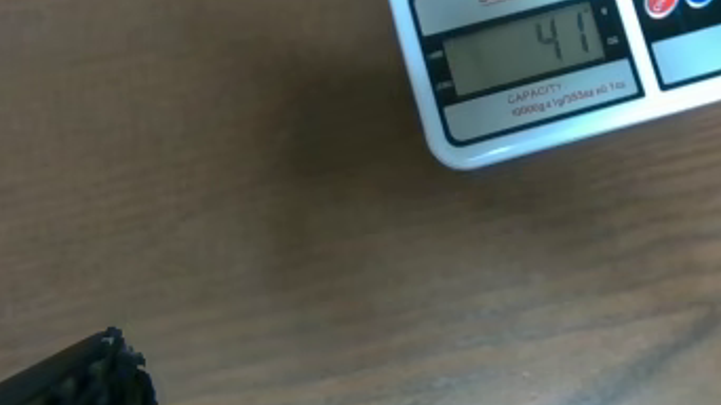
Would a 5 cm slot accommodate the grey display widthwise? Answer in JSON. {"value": true}
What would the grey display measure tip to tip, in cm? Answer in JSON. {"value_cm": 5.1}
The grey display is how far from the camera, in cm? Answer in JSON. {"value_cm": 22.6}
